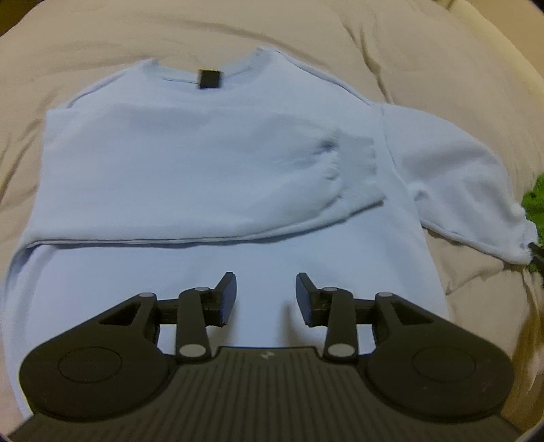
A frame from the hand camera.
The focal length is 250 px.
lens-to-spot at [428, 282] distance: 0.229 m
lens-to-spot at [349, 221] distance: 0.258 m
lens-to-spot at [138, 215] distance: 0.213 m
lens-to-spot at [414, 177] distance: 0.302 m
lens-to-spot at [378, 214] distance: 0.265 m
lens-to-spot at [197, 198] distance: 0.238 m
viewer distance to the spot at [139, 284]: 0.182 m
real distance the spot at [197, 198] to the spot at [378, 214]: 0.193 m
